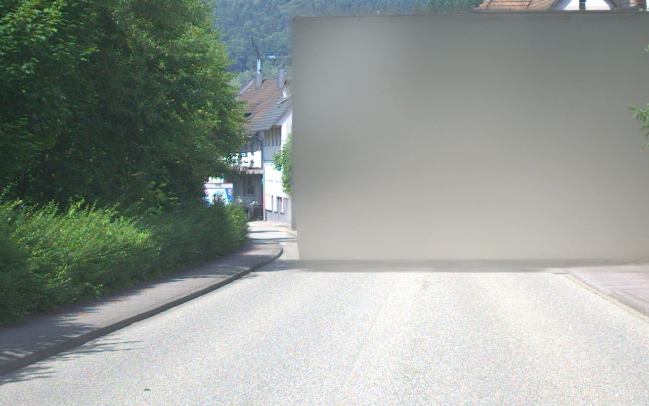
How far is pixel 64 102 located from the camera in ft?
103

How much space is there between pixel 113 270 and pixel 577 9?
178 ft

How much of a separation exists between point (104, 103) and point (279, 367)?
2292cm

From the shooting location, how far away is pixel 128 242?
28967 mm

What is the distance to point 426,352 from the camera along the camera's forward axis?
679 inches

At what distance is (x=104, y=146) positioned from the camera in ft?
126

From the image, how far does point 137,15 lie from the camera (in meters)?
34.8

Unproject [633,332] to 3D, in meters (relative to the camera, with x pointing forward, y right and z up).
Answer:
(19.97, 3.65, -1.52)

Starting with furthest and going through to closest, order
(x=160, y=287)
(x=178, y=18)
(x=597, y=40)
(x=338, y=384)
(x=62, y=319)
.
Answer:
(x=597, y=40), (x=178, y=18), (x=160, y=287), (x=62, y=319), (x=338, y=384)

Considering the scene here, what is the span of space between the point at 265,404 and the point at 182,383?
2158 millimetres

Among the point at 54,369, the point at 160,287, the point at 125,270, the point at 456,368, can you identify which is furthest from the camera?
the point at 160,287

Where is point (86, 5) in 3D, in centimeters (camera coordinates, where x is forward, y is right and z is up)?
(3249, -456, 377)

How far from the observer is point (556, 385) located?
46.8 feet

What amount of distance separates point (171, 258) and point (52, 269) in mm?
11274

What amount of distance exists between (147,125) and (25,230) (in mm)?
19470

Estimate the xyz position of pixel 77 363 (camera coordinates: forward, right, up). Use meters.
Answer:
(17.95, -2.61, -1.68)

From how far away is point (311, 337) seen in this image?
64.3ft

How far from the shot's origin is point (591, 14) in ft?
258

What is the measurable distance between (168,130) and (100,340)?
20483 millimetres

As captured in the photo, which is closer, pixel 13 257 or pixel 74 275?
pixel 13 257

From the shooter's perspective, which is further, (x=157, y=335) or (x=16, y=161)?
(x=16, y=161)

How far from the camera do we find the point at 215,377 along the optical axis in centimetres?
1561

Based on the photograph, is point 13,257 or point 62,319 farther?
point 62,319
